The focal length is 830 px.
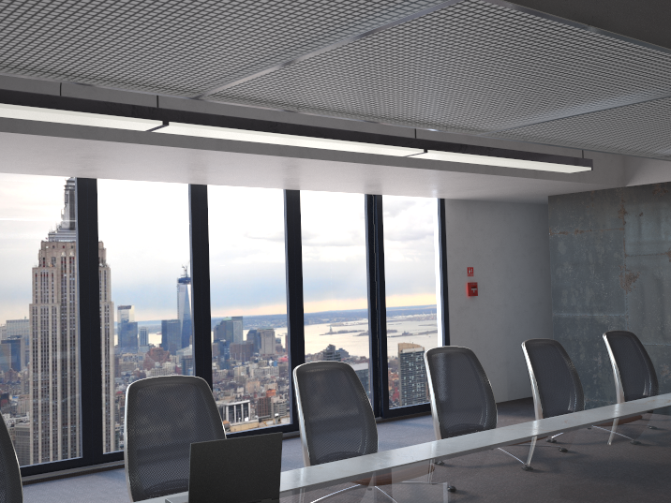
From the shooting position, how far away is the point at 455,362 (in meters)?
5.13

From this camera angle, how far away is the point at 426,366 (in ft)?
16.4

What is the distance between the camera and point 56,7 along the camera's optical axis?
210cm

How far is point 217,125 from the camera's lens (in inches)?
182

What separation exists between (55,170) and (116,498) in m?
2.59

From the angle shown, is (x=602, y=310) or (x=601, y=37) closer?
(x=601, y=37)

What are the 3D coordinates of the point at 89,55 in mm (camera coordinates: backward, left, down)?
(-2553, 765, -609)

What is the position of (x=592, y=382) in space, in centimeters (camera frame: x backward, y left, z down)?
(-961, -292, 149)

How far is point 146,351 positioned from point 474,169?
344cm

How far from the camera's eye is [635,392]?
607 cm

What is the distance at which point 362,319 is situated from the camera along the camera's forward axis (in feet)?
30.6

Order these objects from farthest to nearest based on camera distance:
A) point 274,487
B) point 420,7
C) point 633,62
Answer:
point 274,487
point 633,62
point 420,7

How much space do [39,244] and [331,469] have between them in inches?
166

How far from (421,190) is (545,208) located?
3162 millimetres

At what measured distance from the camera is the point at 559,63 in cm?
289

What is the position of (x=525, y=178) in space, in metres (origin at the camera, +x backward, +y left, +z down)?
(-8.20, -1.84, -0.71)

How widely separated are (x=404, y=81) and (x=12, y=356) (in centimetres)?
494

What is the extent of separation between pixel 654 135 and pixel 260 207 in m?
4.68

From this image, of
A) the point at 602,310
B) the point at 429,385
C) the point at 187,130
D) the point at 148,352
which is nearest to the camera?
the point at 187,130

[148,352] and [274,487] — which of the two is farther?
[148,352]

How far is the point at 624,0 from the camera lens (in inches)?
99.6

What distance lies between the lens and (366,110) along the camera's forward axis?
11.7 ft

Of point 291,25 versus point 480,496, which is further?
point 480,496
